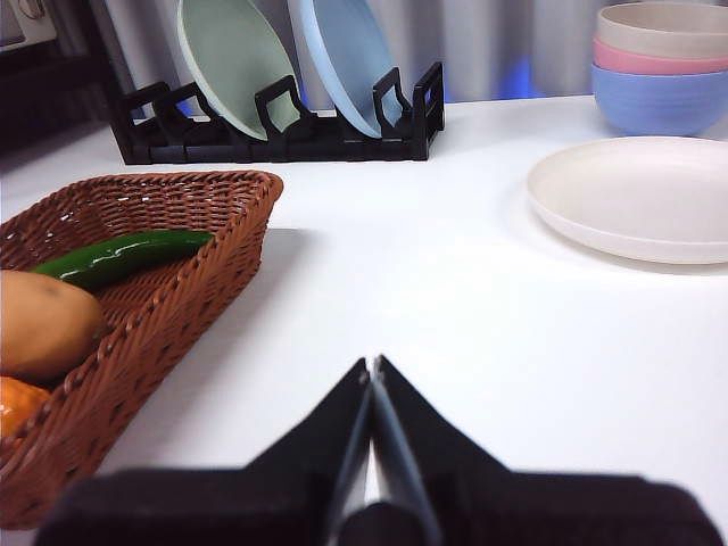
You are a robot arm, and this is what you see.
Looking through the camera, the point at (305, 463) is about 7.9 cm away.
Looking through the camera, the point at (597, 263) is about 35.4 cm away.
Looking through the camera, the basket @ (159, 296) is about 25.9 cm away.
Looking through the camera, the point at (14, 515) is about 20.9 cm away.
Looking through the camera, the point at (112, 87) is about 85.1 cm away.
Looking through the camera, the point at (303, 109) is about 68.2 cm away.
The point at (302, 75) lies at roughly 77.9 cm from the camera.
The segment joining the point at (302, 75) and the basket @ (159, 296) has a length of 60.6 cm.
